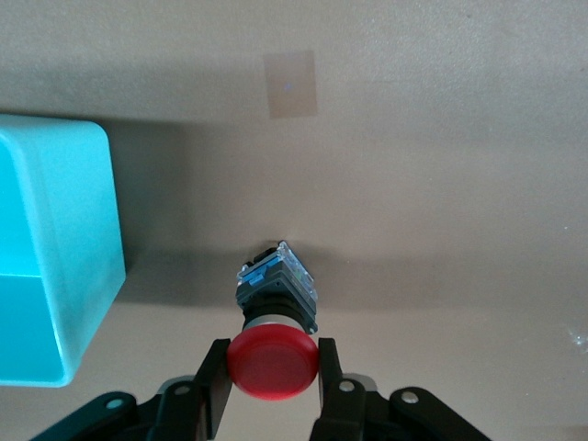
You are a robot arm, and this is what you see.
Edge to edge, how wide is the red button @ (272, 358)? Roughly is fine.
about 4 cm
